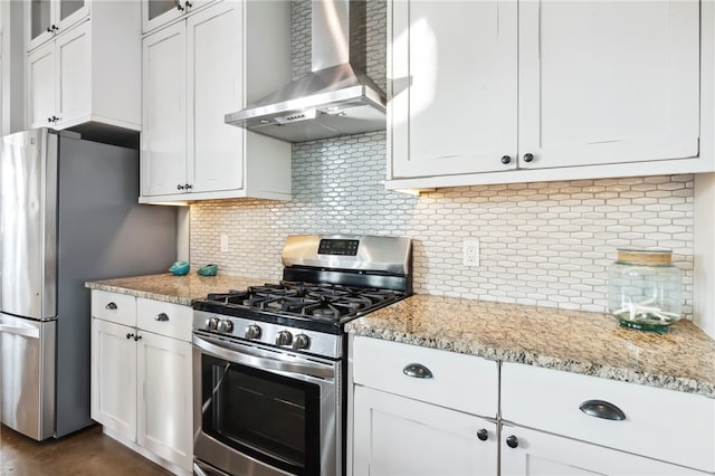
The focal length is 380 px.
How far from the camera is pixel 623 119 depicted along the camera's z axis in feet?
3.92

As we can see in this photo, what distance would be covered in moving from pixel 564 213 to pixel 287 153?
1.57 metres

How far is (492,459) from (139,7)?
3212 mm

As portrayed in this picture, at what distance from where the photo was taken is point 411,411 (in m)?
1.21

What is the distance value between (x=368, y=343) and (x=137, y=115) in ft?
7.53

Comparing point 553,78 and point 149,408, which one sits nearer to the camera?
point 553,78

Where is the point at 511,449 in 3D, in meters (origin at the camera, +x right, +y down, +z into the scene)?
(0.43, 0.60, 1.07)

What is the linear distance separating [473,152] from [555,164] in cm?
29

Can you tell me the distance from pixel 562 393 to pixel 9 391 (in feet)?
10.2

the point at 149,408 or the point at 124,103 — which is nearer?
the point at 149,408

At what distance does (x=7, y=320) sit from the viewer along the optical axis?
238 centimetres

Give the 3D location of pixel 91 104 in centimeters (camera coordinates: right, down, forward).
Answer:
(-164, -82, 233)

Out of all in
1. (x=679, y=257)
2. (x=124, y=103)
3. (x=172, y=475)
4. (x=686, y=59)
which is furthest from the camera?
(x=124, y=103)

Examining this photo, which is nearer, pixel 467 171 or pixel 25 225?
pixel 467 171

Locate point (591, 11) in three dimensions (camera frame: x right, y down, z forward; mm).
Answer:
(773, -747, 1250)

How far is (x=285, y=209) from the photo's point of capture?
7.88 ft

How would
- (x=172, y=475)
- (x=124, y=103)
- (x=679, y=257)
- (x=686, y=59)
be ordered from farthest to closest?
1. (x=124, y=103)
2. (x=172, y=475)
3. (x=679, y=257)
4. (x=686, y=59)

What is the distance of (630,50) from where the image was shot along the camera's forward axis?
3.91 feet

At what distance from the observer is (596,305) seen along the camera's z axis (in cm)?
151

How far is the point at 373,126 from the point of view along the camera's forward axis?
1.95 meters

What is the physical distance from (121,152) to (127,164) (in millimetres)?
87

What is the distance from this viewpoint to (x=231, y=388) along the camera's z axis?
5.45 ft

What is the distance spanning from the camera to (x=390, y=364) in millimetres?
1244
